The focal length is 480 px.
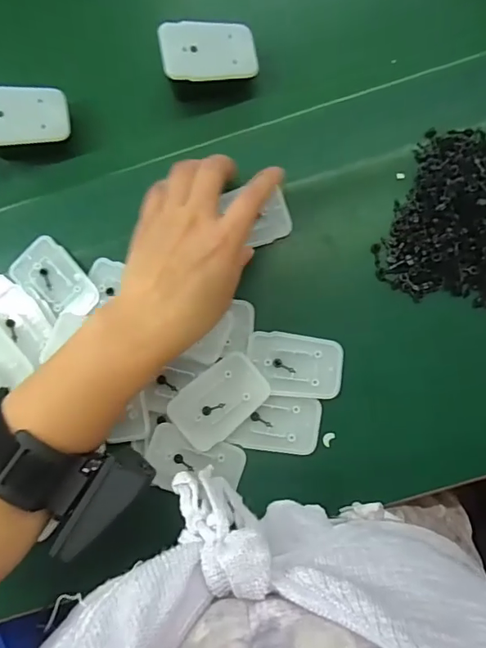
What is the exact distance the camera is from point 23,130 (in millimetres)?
348

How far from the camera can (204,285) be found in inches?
11.32

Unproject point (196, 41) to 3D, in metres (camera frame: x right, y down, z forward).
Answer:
(-0.033, -0.200, 0.337)

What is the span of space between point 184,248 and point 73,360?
91 mm

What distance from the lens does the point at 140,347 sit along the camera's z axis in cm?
27.4

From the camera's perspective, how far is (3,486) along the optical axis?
24.9cm

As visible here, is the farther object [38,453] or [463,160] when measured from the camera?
[463,160]

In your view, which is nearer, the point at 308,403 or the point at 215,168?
the point at 215,168

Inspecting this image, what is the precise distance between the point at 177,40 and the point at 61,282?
0.192 metres

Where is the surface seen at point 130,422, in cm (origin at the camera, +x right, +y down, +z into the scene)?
(-8.2, 7.2, 34.7)

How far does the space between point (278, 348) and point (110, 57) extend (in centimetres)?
55.2

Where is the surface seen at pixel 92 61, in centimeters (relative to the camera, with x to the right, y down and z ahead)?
(-20.8, -36.2, 65.7)

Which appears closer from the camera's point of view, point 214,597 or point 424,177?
point 214,597

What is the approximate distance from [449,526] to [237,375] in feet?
0.773

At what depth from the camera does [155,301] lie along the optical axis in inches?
10.86

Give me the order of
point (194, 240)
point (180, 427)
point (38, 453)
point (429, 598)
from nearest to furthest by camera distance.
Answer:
point (429, 598) → point (38, 453) → point (194, 240) → point (180, 427)

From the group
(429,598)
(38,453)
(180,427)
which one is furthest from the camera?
(180,427)

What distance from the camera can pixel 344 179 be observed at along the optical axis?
0.349 m

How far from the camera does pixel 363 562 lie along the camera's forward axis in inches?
8.23

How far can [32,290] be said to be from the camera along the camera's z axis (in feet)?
1.162

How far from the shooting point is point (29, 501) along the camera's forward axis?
259mm

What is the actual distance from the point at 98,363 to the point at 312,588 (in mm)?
157

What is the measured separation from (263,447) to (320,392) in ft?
0.190
